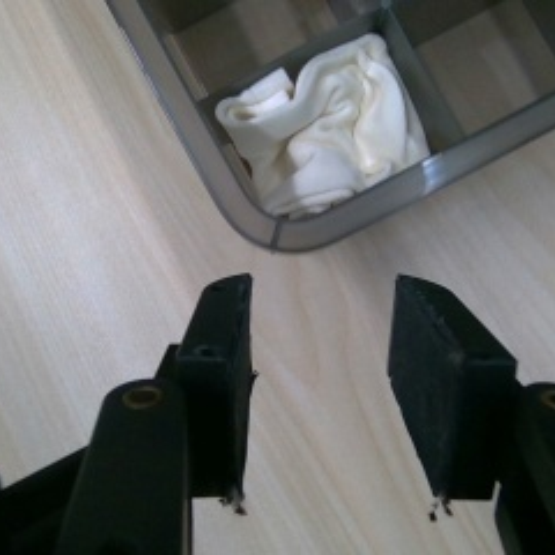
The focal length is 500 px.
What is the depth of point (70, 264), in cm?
22.5
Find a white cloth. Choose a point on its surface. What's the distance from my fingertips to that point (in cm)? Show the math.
Where the fingertips would meet: pixel (311, 306), depth ≈ 11.2 cm
White cloth: pixel (324, 135), depth ≈ 18.7 cm
Forward = object depth - fingertip depth = 18.7 - 11.2 = 7.5 cm
Right of the fingertips ≈ 1.1 cm
Down from the fingertips ≈ -5.9 cm
Distance = √(forward² + right² + down²) = √(7.5² + 1.1² + (-5.9)²) = 9.6 cm
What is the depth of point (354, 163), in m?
0.190
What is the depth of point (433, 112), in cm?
17.9
